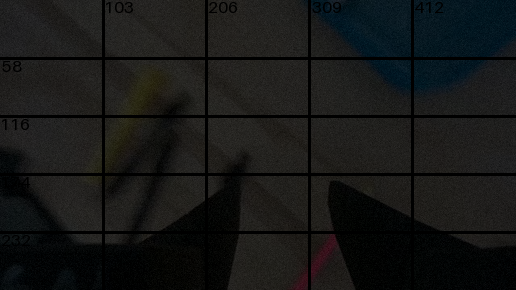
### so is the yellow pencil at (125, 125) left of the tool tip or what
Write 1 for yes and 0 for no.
1

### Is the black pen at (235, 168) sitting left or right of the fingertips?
left

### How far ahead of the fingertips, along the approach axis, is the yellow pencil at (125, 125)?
141 millimeters

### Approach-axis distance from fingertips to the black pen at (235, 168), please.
101 millimeters

